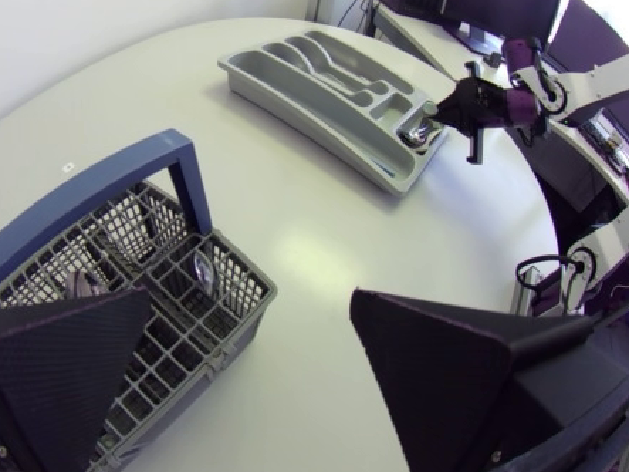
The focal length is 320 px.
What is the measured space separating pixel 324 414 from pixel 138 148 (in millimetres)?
274

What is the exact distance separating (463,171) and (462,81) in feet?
0.531

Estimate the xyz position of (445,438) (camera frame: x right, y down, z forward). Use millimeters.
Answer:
(33, 46, 60)

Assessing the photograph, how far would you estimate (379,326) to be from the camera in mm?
92

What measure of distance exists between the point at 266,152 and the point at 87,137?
0.279 metres

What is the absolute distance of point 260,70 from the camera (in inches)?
20.24

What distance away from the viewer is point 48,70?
41.0cm

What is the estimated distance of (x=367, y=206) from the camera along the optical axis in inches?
16.67

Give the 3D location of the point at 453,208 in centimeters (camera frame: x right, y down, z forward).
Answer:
(21.8, -3.9, 46.6)

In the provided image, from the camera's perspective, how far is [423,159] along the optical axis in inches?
18.04

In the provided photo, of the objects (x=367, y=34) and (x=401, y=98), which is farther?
(x=367, y=34)

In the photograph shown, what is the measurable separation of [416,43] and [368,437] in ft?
3.468

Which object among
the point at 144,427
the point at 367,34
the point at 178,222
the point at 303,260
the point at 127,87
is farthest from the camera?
the point at 367,34

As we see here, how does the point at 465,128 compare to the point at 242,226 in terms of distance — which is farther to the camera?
the point at 465,128

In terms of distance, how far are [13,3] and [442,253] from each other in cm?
80.4

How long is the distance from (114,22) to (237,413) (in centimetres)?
74.8

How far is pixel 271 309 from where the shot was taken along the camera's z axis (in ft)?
1.048

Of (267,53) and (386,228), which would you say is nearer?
(386,228)

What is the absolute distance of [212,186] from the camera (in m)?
0.382

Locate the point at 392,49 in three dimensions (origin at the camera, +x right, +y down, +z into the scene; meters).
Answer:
(0.239, -0.503, 0.768)

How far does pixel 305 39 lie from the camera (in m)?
0.561

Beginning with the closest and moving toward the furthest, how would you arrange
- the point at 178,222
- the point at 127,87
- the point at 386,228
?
the point at 178,222, the point at 386,228, the point at 127,87

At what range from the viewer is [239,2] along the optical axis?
2.530ft
